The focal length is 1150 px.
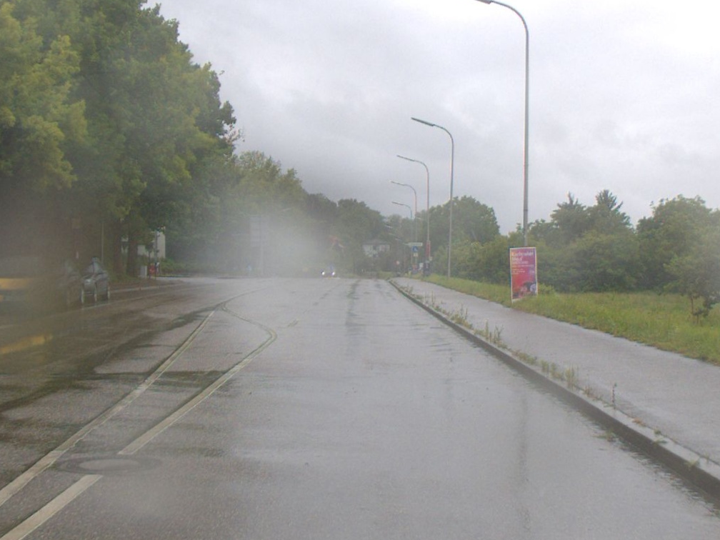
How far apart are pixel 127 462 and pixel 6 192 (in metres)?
42.8

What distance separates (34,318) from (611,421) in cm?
2171

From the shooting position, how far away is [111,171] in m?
44.1

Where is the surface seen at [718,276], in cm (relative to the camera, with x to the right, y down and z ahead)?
(1437, 24, 4602)

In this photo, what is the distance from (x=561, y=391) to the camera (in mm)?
13707

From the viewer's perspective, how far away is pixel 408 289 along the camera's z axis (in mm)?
53045

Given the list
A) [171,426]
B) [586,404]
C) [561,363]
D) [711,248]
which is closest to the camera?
[171,426]

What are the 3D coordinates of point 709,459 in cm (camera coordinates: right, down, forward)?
(255, 131, 838)

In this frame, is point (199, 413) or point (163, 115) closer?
point (199, 413)

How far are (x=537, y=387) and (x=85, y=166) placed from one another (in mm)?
35039

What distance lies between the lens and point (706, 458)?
8420 mm

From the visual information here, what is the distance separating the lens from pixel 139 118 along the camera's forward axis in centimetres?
4834

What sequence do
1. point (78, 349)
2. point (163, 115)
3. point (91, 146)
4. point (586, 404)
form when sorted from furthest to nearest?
1. point (163, 115)
2. point (91, 146)
3. point (78, 349)
4. point (586, 404)

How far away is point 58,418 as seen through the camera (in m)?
10.8

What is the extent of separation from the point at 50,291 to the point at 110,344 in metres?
11.5

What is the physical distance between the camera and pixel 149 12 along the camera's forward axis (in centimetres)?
4966

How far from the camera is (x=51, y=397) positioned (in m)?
12.6

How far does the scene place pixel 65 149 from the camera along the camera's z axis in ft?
134

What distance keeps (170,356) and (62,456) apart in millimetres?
8262

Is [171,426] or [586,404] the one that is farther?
[586,404]

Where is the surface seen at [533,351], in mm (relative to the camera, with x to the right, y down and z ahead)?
(2573, 1158, 17129)

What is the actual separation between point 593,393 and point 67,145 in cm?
3226

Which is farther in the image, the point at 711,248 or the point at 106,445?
the point at 711,248
